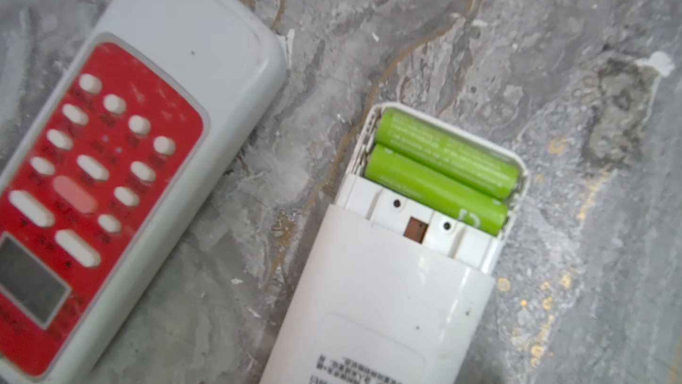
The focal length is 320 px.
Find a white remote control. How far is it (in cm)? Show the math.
Position in the image: (366, 336)
Endpoints: (293, 296), (460, 367)
Size in the image = √((460 − 293)² + (367 − 296)²) = 181 px
Actual size ≈ 5.2 cm
Depth = focal length × actual size ÷ size in the image = 320 × 5.2 ÷ 181 = 9.2 cm
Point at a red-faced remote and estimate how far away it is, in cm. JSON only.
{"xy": [85, 189], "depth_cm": 9.6}
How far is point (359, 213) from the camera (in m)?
0.093
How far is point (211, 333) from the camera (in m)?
0.112
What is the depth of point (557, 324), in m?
0.104
